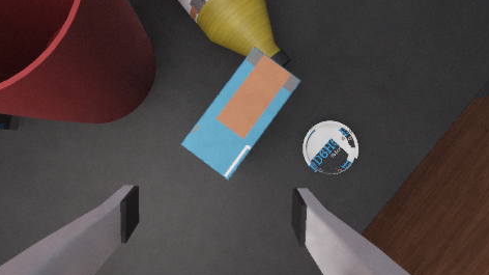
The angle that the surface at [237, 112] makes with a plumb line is 90°.
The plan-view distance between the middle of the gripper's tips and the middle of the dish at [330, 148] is 5 in.
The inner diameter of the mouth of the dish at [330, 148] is 2 in.
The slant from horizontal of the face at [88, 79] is 90°.
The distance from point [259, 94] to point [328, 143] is 7 in.
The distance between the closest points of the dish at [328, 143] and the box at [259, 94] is 2 in.
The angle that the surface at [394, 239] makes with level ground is 90°.
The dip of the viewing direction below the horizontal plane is 86°.
